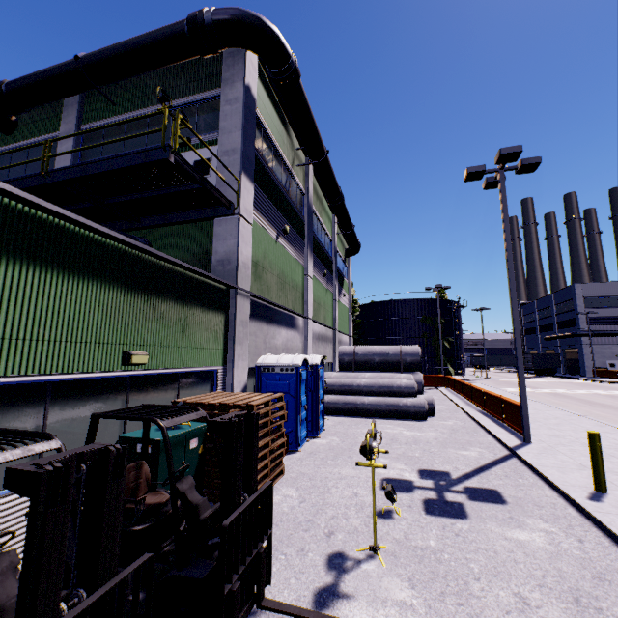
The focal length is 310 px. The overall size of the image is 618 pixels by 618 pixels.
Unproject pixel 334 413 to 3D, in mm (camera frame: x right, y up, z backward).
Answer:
(1293, -5293, -15609)

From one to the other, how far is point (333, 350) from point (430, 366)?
28.9 m

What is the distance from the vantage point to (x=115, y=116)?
13.0 metres

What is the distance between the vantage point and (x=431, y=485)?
711cm

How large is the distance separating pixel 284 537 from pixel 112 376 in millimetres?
4186

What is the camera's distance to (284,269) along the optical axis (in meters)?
14.7

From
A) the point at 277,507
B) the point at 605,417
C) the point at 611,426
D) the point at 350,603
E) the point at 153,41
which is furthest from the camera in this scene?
the point at 605,417

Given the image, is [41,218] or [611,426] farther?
[611,426]

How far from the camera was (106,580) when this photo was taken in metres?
2.21

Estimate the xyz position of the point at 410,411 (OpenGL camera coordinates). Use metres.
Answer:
(4.79, -4.83, -14.52)

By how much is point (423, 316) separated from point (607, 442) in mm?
39673

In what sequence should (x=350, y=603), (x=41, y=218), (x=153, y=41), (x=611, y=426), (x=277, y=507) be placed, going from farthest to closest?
(x=611, y=426)
(x=153, y=41)
(x=277, y=507)
(x=41, y=218)
(x=350, y=603)

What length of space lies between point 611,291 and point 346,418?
59215 mm

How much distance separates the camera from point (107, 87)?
43.9 feet

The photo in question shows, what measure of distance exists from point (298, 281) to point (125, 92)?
11157mm

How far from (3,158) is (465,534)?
22767mm

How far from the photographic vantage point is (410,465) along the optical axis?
838 centimetres

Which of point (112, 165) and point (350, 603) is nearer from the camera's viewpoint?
point (350, 603)

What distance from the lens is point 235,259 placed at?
10031 mm

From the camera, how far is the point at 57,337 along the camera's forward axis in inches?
191

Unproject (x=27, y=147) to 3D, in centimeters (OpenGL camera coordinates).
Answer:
(-797, 458, -875)

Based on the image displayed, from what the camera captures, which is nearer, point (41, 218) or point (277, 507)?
point (41, 218)

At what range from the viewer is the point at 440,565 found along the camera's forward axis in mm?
4367
